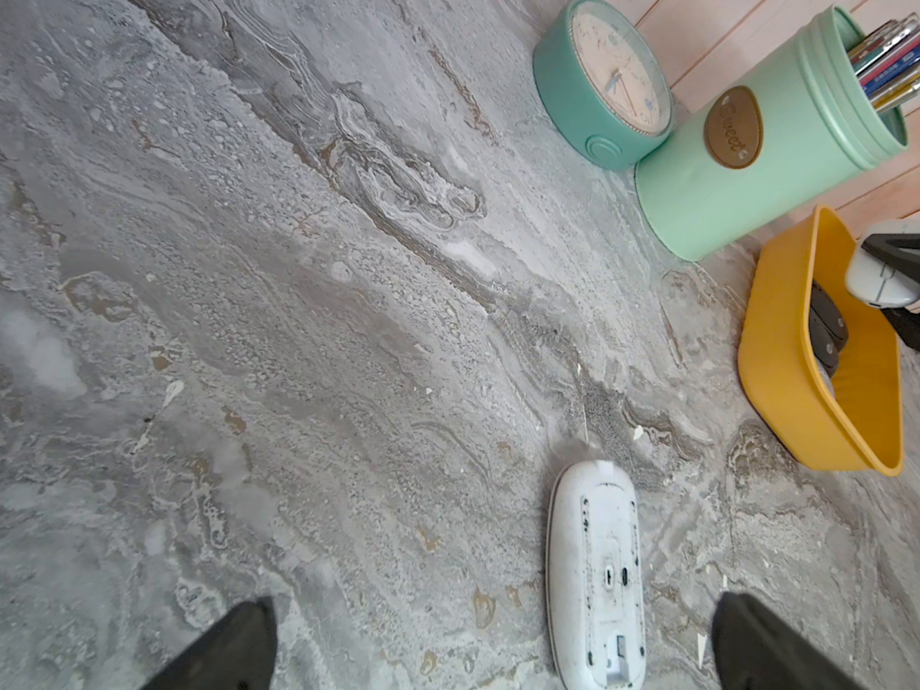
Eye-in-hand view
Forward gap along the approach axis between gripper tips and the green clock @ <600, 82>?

327 mm more.

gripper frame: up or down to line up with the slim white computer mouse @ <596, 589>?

The gripper should go down.

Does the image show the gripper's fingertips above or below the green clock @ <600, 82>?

The gripper's fingertips appear below the green clock @ <600, 82> in the image.

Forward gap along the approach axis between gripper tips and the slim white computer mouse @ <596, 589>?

93 mm more.

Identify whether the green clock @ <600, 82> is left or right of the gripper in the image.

Right, as far as I can tell.

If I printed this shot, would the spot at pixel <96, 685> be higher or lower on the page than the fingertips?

The spot at pixel <96, 685> is lower in the shot.

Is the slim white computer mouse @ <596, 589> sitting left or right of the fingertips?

Right, that's it.

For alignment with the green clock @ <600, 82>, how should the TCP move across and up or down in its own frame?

Move the gripper 78 mm to the right and 98 mm up.

